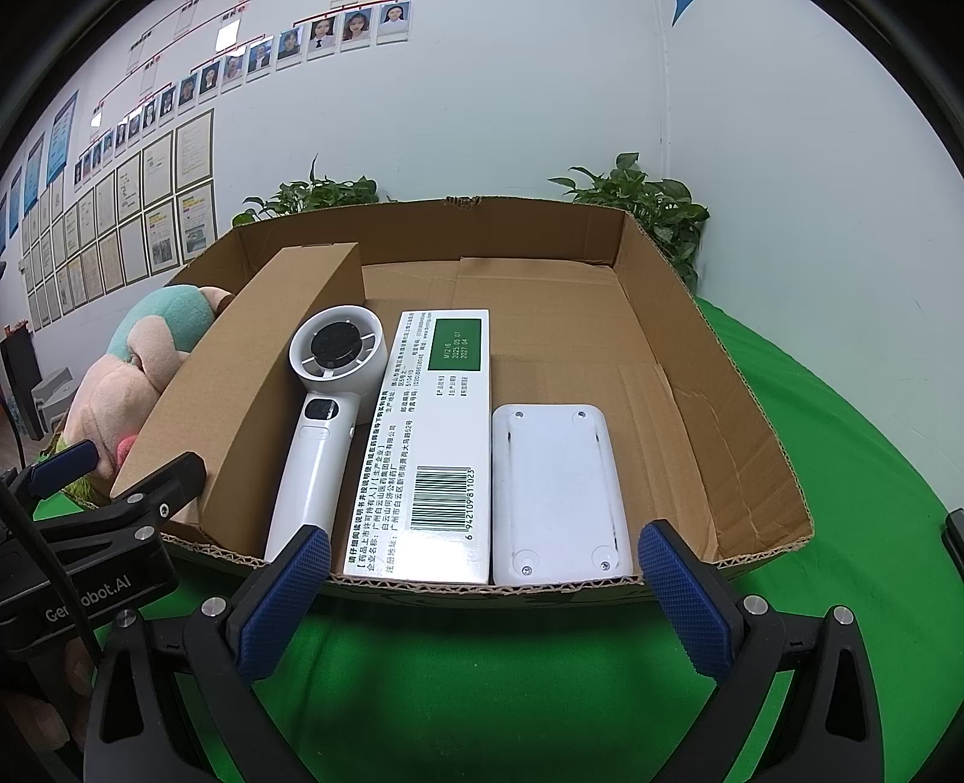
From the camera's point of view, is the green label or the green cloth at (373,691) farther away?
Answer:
the green label
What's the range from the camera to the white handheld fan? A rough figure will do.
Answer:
20 cm
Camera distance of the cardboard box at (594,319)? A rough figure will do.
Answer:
31 cm
